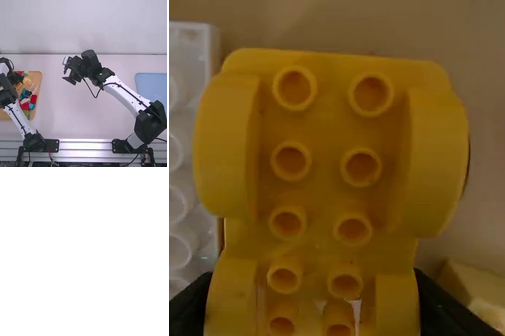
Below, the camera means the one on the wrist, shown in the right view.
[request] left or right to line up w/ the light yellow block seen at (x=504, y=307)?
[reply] right
